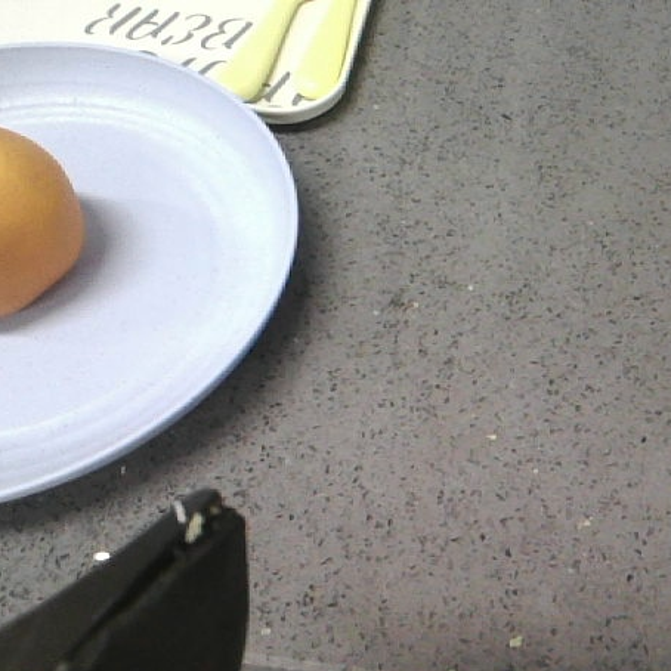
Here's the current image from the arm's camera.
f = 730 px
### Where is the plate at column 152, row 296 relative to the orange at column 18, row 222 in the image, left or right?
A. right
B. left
A. right

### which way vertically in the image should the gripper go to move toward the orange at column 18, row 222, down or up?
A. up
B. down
A. up

